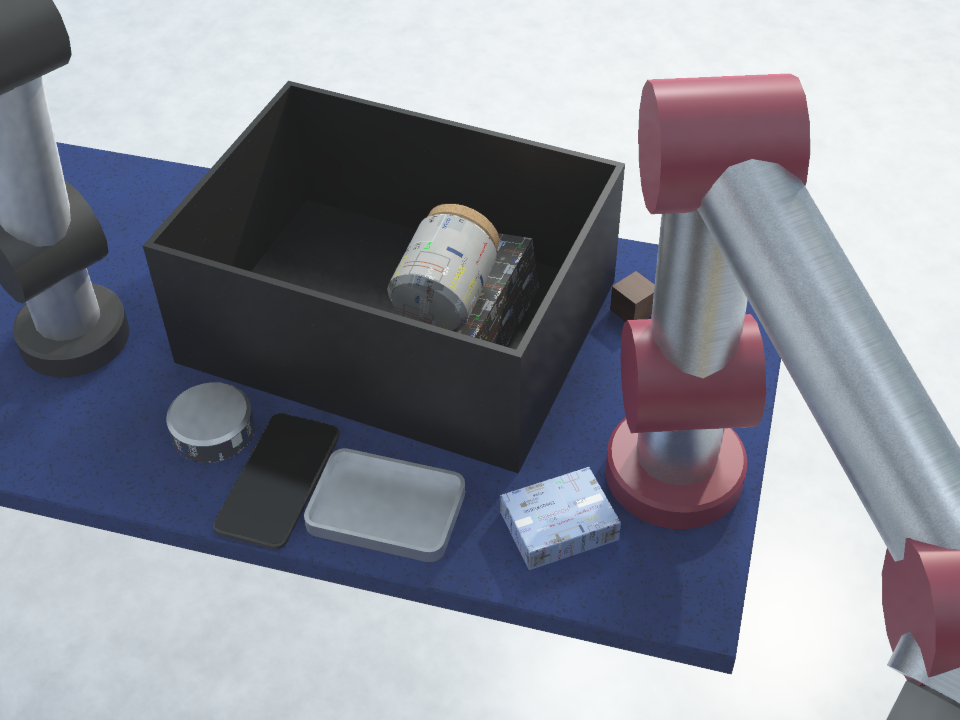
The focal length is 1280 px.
Q1. Tell me the distance between the camera and the spot at x=216, y=170. In feet, please. Reply in plain English.
A1. The spot at x=216, y=170 lies at roughly 4.4 ft from the camera.

Q2. How far off is the box at x=559, y=518 from the can at x=210, y=422? In feet, please. Reply in plain English.
A2. distance from the can at x=210, y=422 to the box at x=559, y=518 is roughly 1.2 ft

Q3. What's the camera's distance to the jar at x=445, y=267? In feet, please. Reply in plain English.
A3. Along the camera's viewing axis, the jar at x=445, y=267 is 4.1 ft out.

Q4. Give me the depth of the can at x=210, y=422. In feet, please. Reply in plain English.
A4. The photo places the can at x=210, y=422 at a depth of 4.2 ft.

